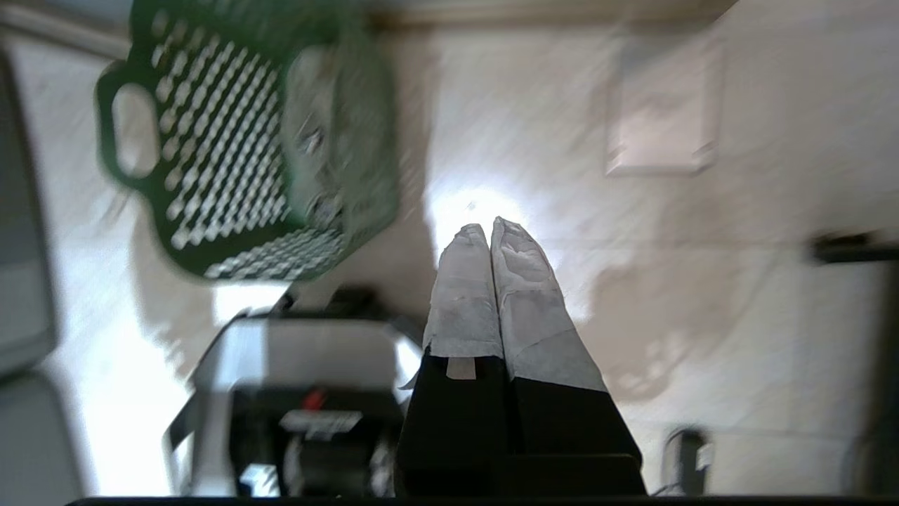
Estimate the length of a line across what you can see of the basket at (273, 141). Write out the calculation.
Actual span ≈ 43.0 cm
Endpoints: (97, 141), (395, 141)
Span in the image = 395 − 97 = 298 px
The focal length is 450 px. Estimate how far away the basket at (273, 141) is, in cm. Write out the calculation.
Depth = focal length × actual span / span in the image = 450 × 43.0 / 298 = 64.9 cm
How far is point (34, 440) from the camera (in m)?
0.997
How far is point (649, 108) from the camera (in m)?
0.731
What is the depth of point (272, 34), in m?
0.707
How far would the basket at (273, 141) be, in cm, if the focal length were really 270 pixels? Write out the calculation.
Depth = focal length × actual span / span in the image = 270 × 43.0 / 298 = 39.0 cm
